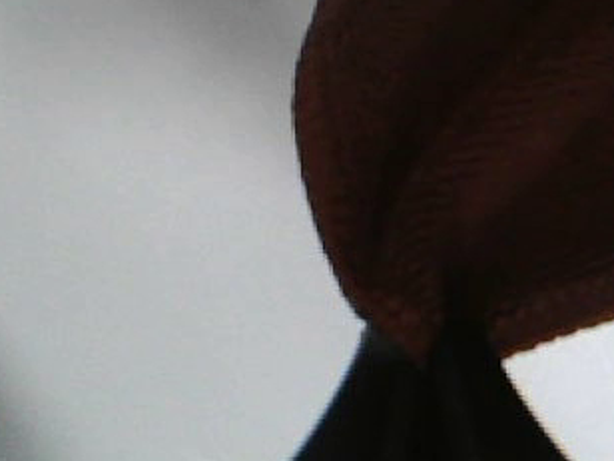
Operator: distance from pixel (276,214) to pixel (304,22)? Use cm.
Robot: around 3.8 cm
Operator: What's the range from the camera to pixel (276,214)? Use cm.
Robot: around 19.1 cm
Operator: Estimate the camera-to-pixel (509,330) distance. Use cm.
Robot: around 12.2 cm
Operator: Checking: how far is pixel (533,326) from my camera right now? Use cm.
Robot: around 12.3 cm
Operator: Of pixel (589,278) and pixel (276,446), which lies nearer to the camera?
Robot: pixel (589,278)
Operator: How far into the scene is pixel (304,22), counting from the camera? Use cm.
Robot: around 17.4 cm
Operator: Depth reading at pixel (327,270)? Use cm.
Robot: around 19.7 cm
